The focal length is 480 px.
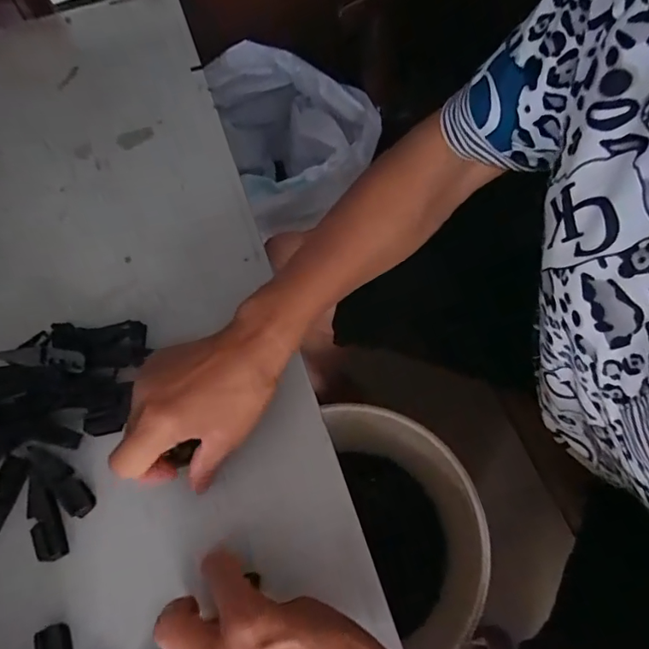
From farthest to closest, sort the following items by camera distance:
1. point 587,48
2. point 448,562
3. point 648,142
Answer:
point 448,562, point 587,48, point 648,142

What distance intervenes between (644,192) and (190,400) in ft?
0.824

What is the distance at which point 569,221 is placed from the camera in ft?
0.817

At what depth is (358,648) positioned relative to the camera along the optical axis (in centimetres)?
23.6

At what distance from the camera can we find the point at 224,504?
32.8 centimetres

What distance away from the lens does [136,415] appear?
0.922ft

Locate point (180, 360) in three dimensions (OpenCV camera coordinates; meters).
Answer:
(-0.091, 0.023, 0.305)

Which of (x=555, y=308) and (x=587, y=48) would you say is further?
(x=555, y=308)

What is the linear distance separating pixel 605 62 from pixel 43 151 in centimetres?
49.8

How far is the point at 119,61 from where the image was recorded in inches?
25.65

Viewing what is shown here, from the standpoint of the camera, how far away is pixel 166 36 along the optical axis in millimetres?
664

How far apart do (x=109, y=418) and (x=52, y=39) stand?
0.509 m

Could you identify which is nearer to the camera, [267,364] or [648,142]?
[648,142]

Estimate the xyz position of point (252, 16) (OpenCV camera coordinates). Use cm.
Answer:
(-11.1, -47.2, 76.1)

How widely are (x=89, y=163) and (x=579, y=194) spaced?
46.0 cm

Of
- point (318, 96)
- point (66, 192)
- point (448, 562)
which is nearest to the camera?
point (66, 192)

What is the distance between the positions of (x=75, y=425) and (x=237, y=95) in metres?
0.671

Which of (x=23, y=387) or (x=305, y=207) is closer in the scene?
(x=23, y=387)

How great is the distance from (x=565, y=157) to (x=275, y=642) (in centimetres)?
28.1

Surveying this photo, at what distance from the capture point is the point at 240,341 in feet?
1.011

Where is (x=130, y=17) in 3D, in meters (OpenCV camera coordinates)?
(-0.248, -0.390, 0.630)

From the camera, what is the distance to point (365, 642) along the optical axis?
0.242 meters

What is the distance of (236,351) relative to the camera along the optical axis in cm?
30.4
